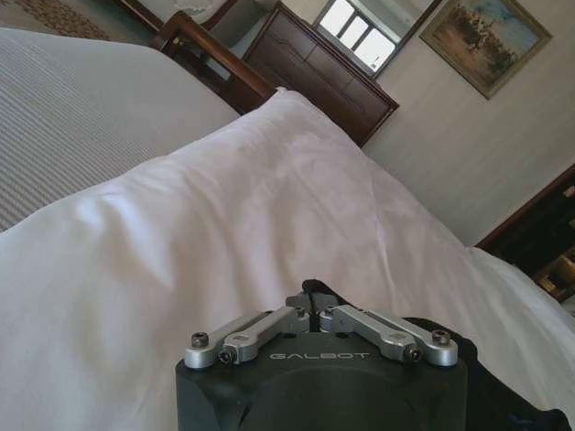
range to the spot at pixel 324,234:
0.469 m.
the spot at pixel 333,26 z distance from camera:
2.969 m.
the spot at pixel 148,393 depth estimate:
0.167 m.
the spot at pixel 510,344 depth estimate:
0.672 m.
